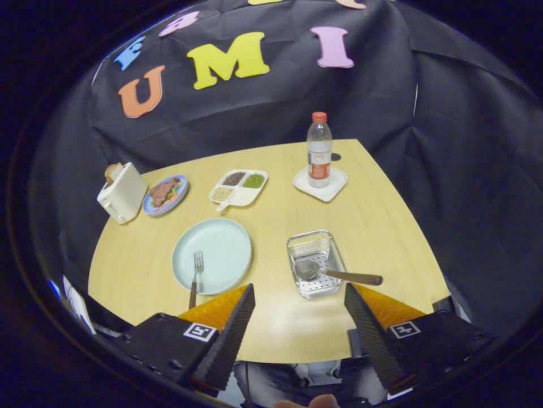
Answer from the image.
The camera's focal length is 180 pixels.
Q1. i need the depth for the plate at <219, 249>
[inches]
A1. 15.8 inches.

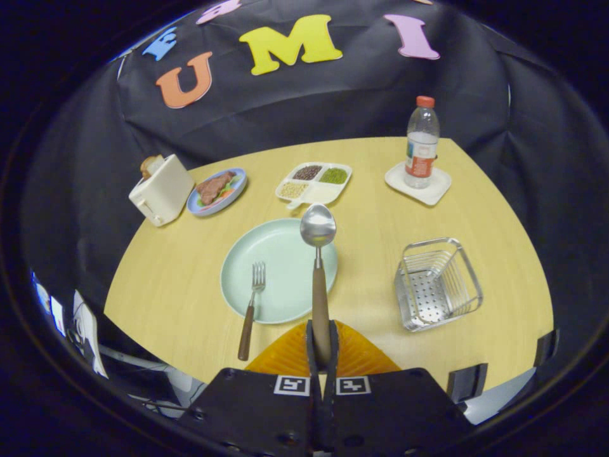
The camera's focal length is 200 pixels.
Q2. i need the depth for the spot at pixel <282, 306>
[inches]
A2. 11.5 inches.

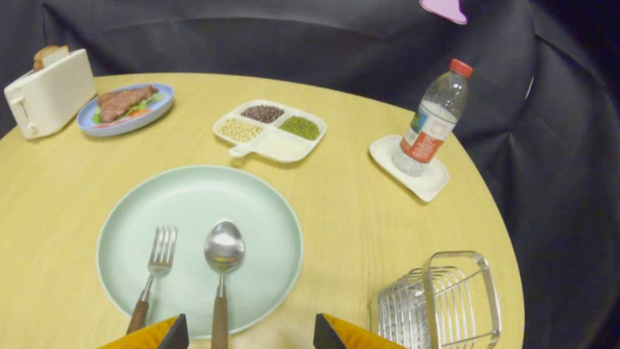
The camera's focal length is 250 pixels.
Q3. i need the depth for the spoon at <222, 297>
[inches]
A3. 7.1 inches.

